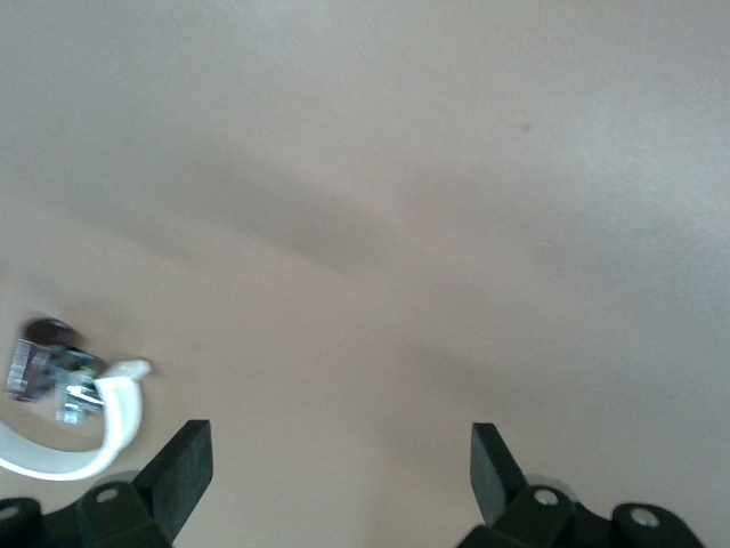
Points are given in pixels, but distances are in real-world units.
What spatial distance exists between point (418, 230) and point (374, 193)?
0.034 metres

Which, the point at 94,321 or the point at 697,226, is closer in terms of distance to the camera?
the point at 697,226

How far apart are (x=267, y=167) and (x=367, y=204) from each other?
0.065 meters

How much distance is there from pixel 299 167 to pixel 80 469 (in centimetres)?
30.6

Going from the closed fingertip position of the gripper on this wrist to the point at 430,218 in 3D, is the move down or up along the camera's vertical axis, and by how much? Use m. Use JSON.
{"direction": "up", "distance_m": 0.098}

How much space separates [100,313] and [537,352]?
0.311m

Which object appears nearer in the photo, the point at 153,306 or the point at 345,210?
the point at 345,210

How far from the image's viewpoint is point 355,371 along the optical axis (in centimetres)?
31.2

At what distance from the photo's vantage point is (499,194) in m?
0.256

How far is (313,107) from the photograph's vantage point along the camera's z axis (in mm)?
252

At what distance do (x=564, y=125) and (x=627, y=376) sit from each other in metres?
0.167

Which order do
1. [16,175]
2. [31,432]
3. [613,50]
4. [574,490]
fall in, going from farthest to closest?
[31,432]
[574,490]
[16,175]
[613,50]

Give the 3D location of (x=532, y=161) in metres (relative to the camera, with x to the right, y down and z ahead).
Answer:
(0.092, -0.066, 0.247)

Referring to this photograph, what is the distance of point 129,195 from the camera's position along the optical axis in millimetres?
287

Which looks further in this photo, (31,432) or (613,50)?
(31,432)

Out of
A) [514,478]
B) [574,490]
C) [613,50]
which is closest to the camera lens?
[514,478]

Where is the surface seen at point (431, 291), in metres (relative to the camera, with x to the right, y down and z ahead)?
(0.040, 0.008, 0.283)

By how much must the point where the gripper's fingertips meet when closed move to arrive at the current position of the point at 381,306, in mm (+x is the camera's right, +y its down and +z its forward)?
(19, -44, 127)

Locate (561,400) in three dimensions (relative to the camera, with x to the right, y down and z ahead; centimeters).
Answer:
(13.1, 8.2, 29.9)

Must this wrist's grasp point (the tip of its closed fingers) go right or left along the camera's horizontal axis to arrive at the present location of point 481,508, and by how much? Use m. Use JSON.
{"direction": "right", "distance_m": 0.045}

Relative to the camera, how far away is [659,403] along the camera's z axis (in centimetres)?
29.1

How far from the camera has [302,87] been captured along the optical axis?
0.249 meters

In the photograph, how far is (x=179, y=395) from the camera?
1.120 ft

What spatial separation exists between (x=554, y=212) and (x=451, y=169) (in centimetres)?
6.5

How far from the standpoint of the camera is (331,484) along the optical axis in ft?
1.161

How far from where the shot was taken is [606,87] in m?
0.229

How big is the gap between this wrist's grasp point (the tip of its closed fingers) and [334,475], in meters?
0.209
